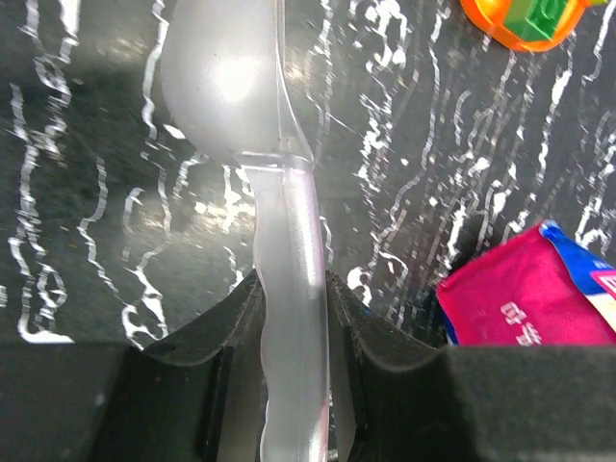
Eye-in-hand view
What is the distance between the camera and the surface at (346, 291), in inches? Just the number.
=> 4.8
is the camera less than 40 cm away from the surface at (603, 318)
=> Yep
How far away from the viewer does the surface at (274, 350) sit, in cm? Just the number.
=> 12.7
